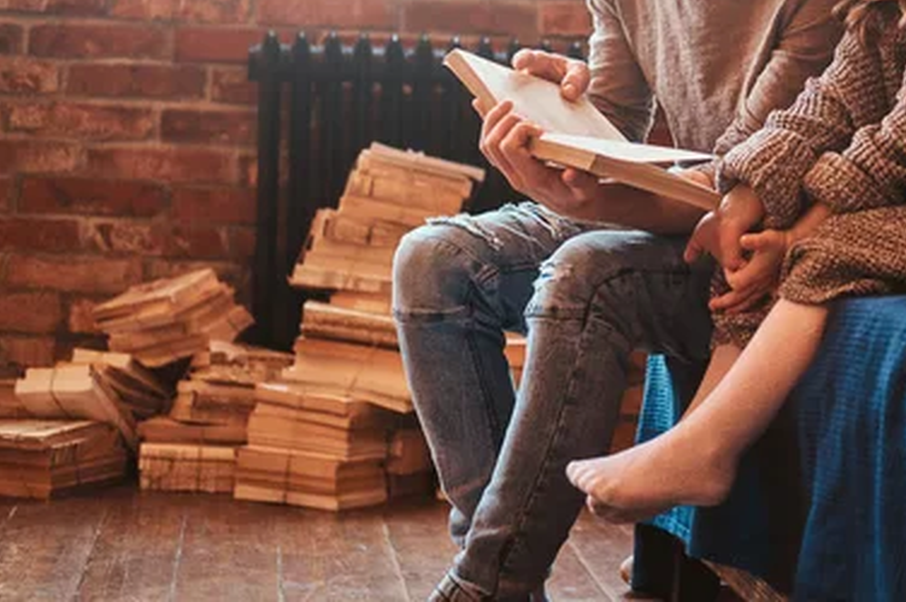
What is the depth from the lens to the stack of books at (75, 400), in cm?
308.2
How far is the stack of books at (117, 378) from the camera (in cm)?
317.2
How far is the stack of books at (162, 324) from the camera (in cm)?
323.2
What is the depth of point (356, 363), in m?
3.072
